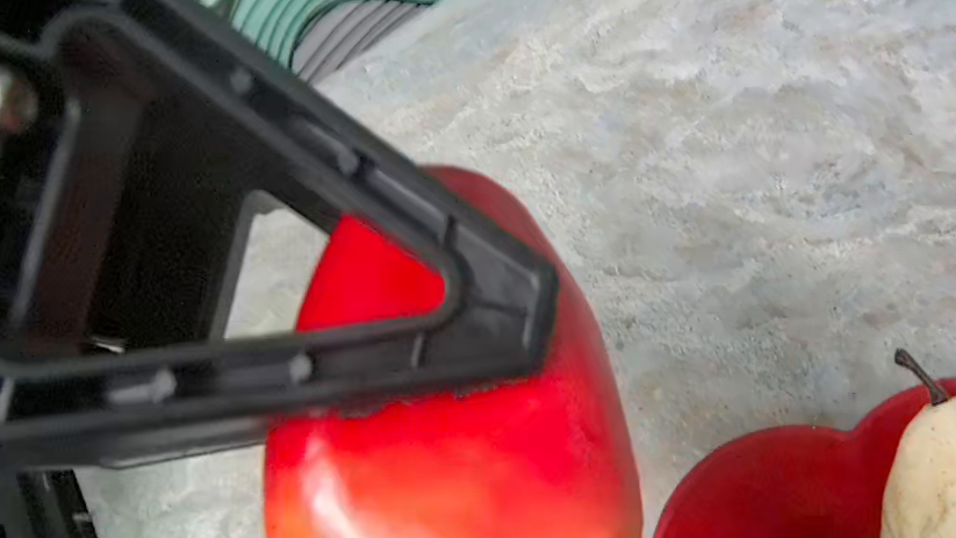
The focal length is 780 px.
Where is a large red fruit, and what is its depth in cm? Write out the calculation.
Position in the image: (452, 514)
Edges: (265, 460), (619, 403)
Span in pixels = sqrt((619 - 265)^2 + (460 - 403)^2) = 359 px
True span: about 4.9 cm
Depth = focal length * true span / span in pixels = 780 * 4.9 / 359 = 10.6 cm
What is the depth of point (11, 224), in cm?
9.5
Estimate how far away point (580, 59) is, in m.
0.52
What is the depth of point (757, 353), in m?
0.36
